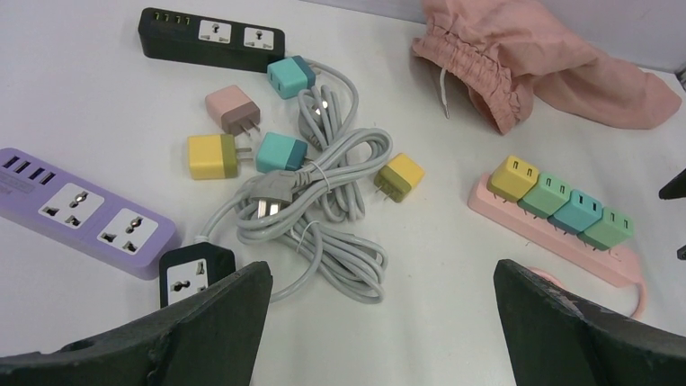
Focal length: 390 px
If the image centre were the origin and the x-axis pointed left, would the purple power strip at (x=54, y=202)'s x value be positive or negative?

positive

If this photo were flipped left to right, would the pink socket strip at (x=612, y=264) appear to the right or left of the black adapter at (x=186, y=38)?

left

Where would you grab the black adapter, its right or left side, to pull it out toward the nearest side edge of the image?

left

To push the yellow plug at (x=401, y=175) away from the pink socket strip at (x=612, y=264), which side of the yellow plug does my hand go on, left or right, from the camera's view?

right

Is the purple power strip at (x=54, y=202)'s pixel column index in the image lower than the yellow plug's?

yes

